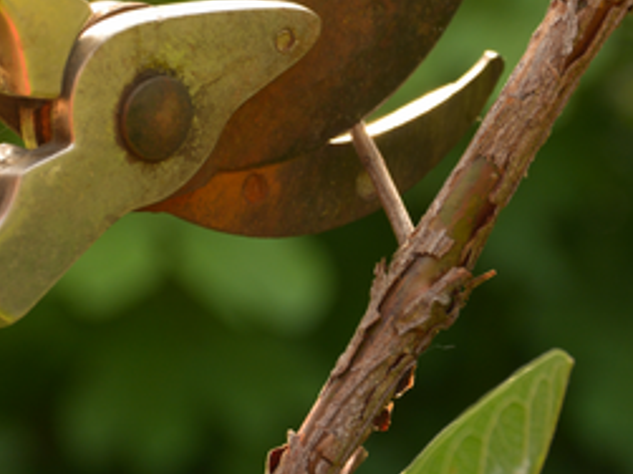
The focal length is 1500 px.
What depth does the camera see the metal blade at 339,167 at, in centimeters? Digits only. 23.3
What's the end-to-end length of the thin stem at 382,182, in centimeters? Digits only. 1.8
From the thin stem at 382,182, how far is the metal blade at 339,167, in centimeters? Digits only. 1.4
